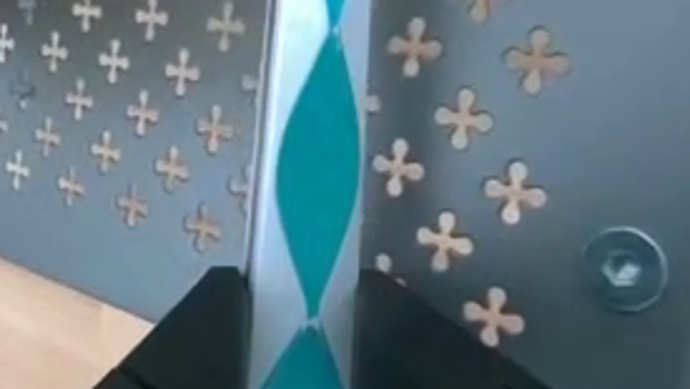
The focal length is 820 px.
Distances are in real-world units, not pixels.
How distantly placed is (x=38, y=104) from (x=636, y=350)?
0.111 metres

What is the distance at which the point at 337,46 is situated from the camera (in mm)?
100

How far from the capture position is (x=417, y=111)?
0.111 m

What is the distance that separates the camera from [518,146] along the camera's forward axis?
4.14 inches

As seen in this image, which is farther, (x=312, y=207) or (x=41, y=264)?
(x=41, y=264)

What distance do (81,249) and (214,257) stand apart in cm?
3.2

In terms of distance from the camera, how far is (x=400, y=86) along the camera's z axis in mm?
111

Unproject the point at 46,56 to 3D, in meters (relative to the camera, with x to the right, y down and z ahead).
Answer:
(-0.057, -0.026, 0.148)

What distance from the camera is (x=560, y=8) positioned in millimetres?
100

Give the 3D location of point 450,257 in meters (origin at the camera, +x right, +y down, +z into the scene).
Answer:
(0.013, 0.008, 0.111)

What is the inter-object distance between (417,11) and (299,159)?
0.026 m

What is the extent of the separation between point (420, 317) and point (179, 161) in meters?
0.058

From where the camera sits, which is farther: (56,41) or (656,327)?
(56,41)

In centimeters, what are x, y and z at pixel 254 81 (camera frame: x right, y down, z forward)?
(-1.4, -1.7, 12.5)

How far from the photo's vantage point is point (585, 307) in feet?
0.335

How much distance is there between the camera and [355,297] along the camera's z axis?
0.102m

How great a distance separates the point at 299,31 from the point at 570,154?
3.6 cm

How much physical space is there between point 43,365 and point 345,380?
1.094ft

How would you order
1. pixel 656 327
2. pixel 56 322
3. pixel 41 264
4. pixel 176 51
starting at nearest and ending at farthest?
pixel 656 327
pixel 176 51
pixel 41 264
pixel 56 322

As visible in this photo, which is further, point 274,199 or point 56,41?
point 56,41

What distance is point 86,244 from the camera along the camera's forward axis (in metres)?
0.148

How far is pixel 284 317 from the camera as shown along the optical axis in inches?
4.06

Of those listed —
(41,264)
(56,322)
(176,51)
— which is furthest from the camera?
(56,322)
